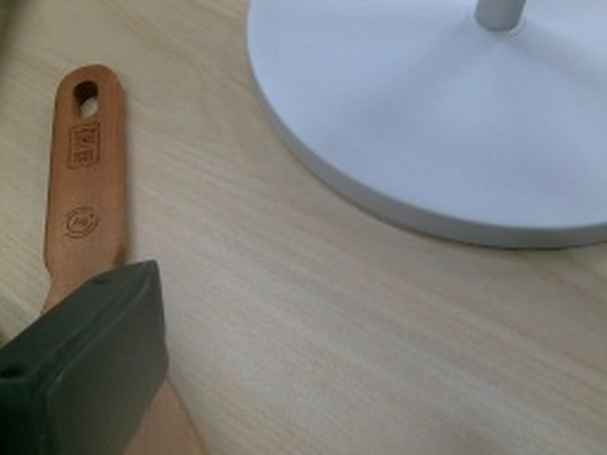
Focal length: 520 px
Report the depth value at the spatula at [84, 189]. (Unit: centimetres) 18.1 centimetres
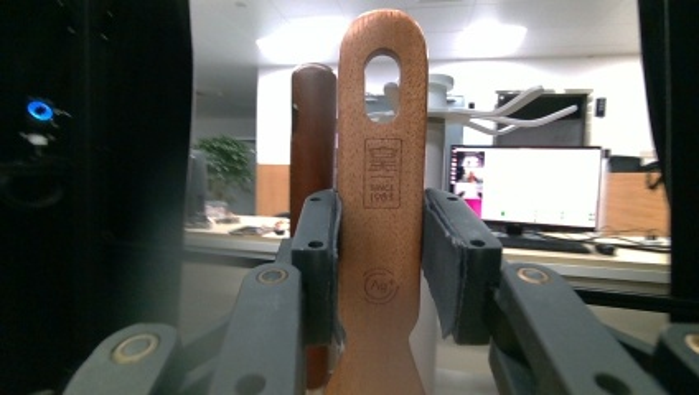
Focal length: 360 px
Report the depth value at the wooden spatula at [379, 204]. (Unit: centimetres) 9.2 centimetres
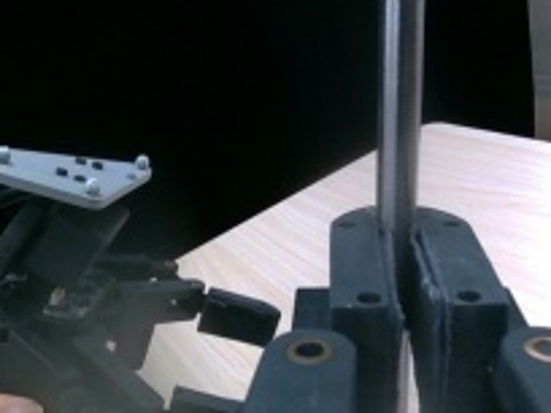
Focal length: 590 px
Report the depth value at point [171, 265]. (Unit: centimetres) 31.9 centimetres
